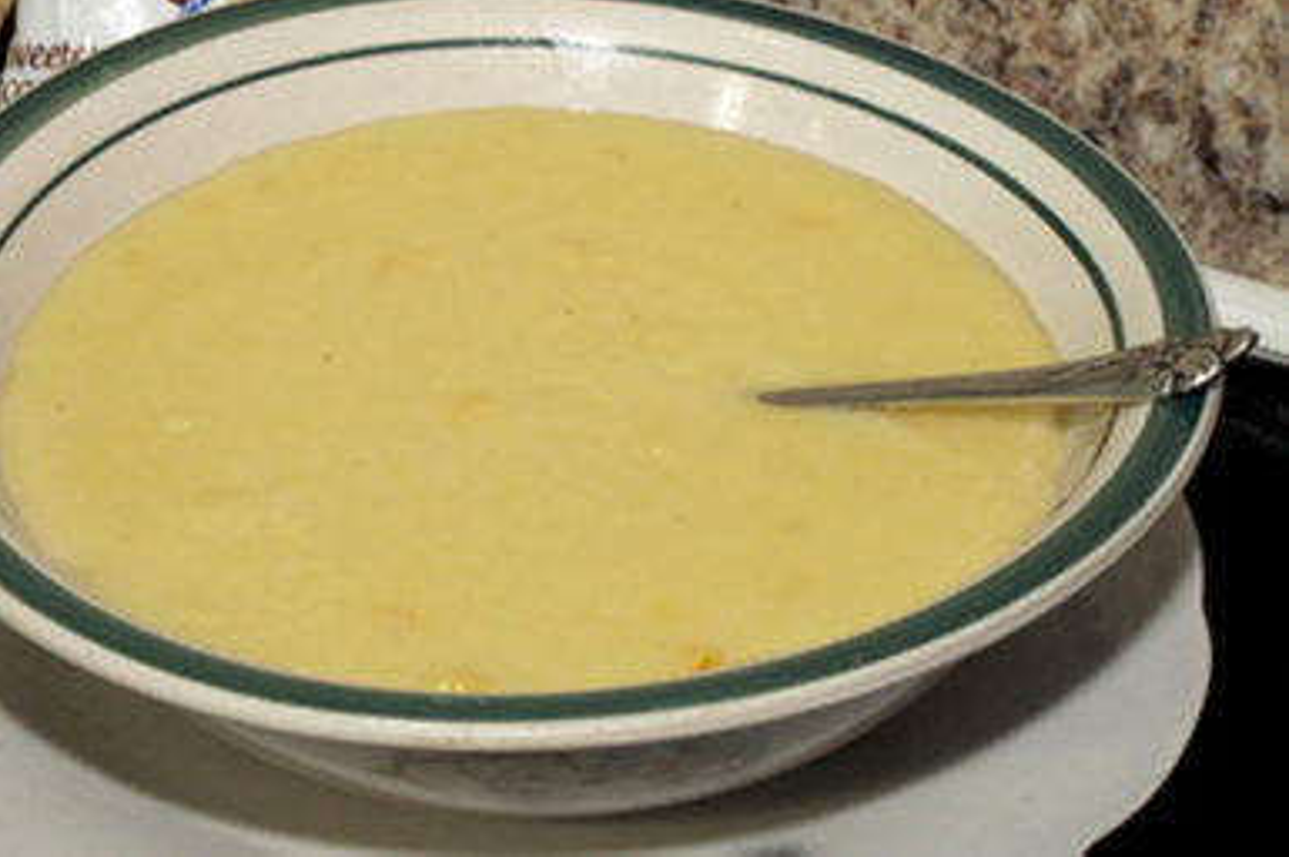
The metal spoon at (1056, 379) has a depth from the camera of 53.2 cm.
